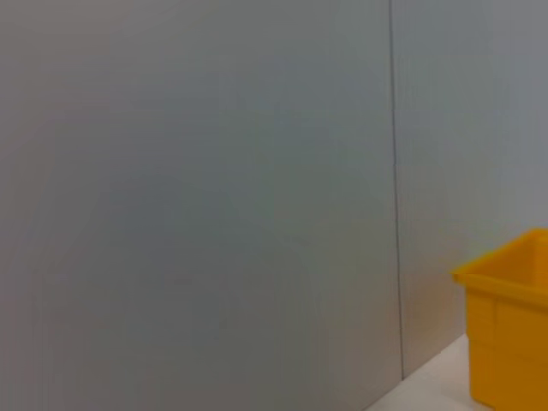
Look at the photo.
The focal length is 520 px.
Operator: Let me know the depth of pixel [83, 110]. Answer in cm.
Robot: Around 25.9cm.
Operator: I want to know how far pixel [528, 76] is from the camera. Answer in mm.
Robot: Around 608mm.
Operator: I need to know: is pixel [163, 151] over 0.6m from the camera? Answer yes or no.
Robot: No.
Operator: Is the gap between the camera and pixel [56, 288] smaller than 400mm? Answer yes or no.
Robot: Yes.
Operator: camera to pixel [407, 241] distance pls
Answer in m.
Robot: Around 0.471m.
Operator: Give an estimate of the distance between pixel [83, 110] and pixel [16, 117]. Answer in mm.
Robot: Around 31mm.
